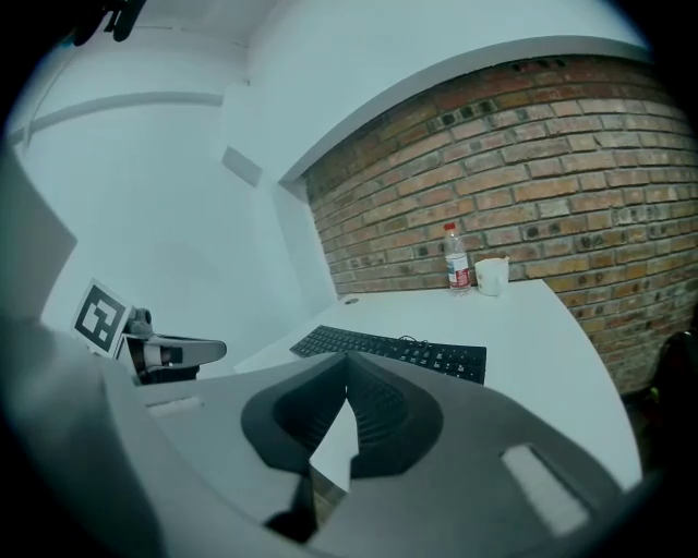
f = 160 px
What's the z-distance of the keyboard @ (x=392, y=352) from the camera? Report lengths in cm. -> 29.0 cm
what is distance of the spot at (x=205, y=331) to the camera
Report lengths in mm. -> 548 mm
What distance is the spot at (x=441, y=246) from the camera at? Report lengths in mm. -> 516 mm
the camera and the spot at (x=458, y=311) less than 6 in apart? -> no
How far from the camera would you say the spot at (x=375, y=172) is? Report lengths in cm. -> 57.8 cm
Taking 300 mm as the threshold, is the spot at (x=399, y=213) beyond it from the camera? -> yes
